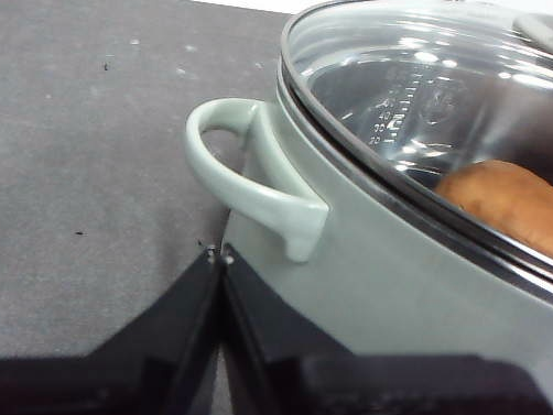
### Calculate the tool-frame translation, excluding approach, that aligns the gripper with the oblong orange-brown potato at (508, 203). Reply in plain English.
The gripper should go 14.3 cm right and 3.6 cm down.

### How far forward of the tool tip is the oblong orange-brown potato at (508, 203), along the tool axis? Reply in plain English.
It's 11.1 cm.

